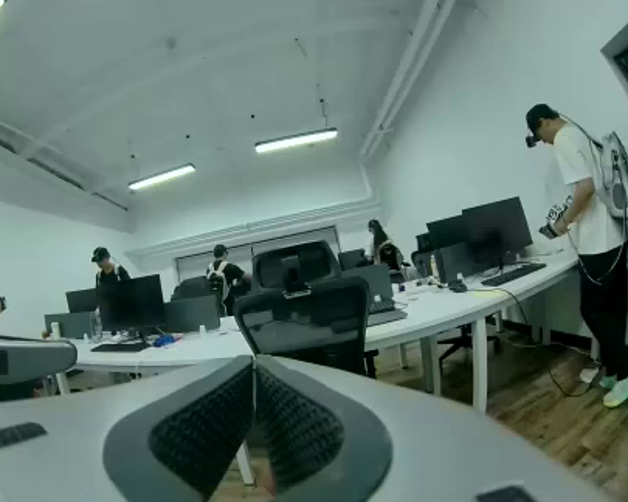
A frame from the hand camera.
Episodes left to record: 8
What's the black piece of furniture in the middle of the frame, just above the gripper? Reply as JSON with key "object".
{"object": "office chair"}

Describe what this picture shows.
A wide-angle wrist view of a white-walled office with desks, monitors and chairs, where several people in caps and backpacks stand around and the gripper's jaws show at the bottom.

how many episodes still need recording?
8 episodes

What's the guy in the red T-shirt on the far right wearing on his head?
A black cap, but his T-shirt is white.

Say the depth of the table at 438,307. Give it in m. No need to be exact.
around 1.1 meters

